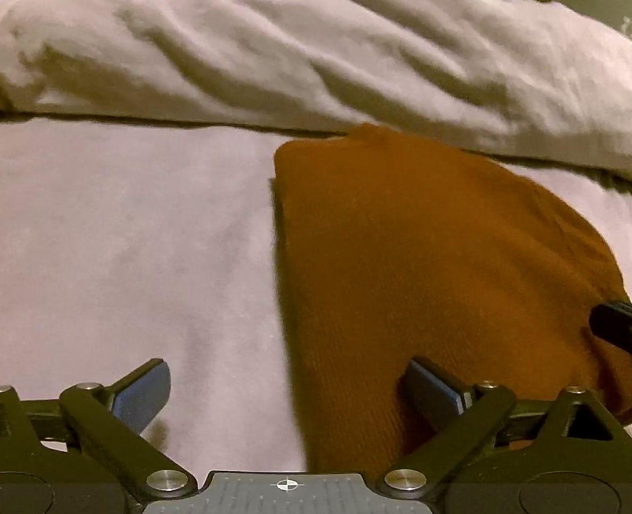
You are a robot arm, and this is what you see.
Input: What's the distance to the spot at pixel <616, 159> from the camera position? I need it in centimetres. Number only.
Output: 41.4
Input: Tell me: the spot at pixel <403, 73> or the spot at pixel <88, 234>, which is nearer the camera?
Output: spot at pixel <88, 234>
Input: please estimate depth for the spot at pixel <133, 212>
I need it in centimetres. Number only.
Output: 26.3
